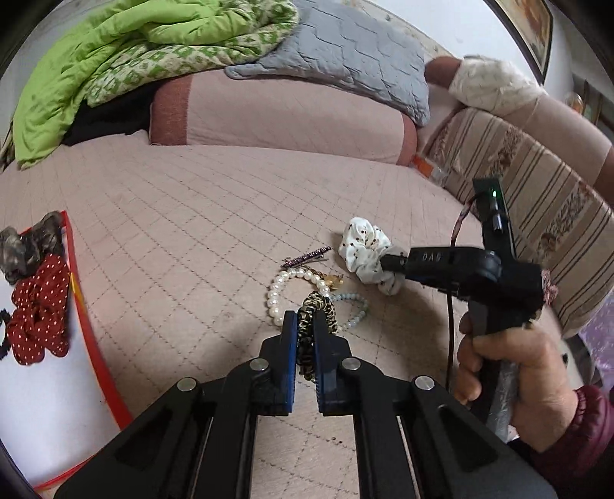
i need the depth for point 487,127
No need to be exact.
Roughly 482 mm
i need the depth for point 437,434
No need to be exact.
Roughly 41 mm
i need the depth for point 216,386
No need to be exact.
Roughly 70 mm
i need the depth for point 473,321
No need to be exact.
Roughly 149 mm
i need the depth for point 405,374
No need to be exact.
Roughly 181 mm
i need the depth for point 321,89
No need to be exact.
Roughly 503 mm
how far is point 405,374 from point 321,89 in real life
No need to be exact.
Roughly 632 mm
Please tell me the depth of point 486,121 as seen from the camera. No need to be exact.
Roughly 485 mm
